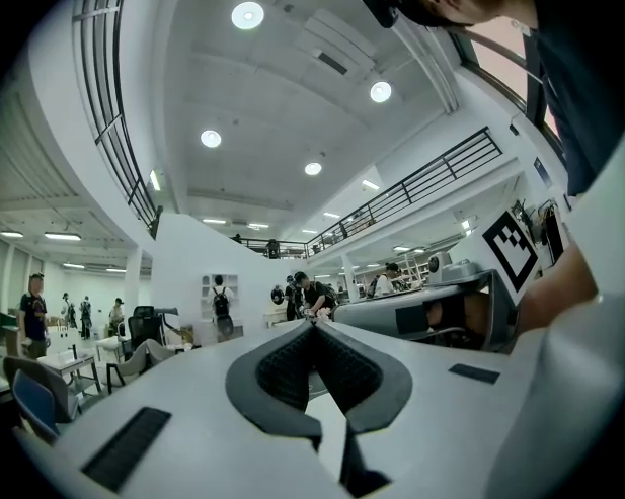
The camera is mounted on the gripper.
When the spot at pixel (178, 297) and the spot at pixel (336, 196) are compared by camera distance, the farther is the spot at pixel (336, 196).
Of the spot at pixel (305, 231) and the spot at pixel (201, 130), the one with the larger depth is the spot at pixel (305, 231).
The spot at pixel (233, 177) and the spot at pixel (397, 231) are six hundred twenty-nine centimetres apart.
A straight line from the spot at pixel (310, 225) to the spot at pixel (336, 196) would be two hundred ninety-six centimetres long.
